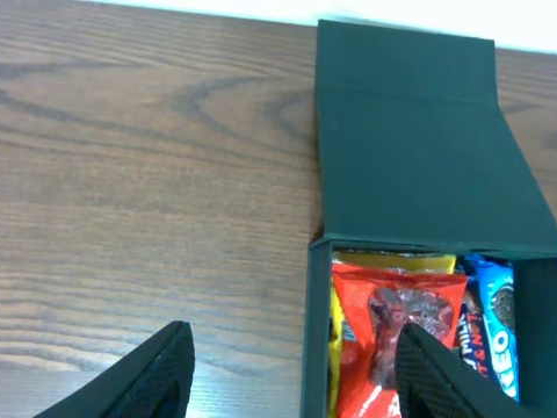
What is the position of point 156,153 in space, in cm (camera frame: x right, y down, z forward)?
(-11.8, -5.3, 36.7)

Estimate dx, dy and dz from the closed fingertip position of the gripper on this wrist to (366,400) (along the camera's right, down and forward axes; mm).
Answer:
(57, 96, 158)

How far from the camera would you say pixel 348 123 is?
35.6cm

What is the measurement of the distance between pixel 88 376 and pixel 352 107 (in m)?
0.34

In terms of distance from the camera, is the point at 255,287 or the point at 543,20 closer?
the point at 255,287

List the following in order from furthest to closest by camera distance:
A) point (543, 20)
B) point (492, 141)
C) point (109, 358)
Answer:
point (543, 20)
point (492, 141)
point (109, 358)

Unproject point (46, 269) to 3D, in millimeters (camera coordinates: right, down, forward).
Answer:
(-206, 54, 341)

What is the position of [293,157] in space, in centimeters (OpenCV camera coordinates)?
(1.5, -5.1, 37.5)

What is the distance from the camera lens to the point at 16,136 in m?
0.36

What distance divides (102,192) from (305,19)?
10.80 inches

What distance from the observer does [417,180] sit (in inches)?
12.58

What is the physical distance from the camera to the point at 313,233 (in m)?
0.36

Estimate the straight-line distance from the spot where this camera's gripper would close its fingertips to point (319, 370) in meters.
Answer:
0.21

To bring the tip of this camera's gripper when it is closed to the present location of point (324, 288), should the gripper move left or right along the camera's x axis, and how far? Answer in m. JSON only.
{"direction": "right", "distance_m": 0.033}

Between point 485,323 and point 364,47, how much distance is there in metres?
0.30

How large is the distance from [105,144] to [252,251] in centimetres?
17.4

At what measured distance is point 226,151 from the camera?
0.37 metres

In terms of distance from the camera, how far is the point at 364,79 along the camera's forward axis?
15.41 inches

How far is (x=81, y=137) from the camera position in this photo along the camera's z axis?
36.5 centimetres

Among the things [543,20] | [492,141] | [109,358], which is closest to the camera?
[109,358]

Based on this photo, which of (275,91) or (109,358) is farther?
(275,91)

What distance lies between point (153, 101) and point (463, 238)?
31.0 cm

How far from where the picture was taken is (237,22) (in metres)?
0.40

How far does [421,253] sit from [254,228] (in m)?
0.15

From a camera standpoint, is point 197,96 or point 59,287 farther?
point 197,96

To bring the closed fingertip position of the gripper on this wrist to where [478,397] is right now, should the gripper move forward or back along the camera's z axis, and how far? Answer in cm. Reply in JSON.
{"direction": "back", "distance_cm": 3.7}

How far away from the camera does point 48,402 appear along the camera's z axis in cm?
32.3
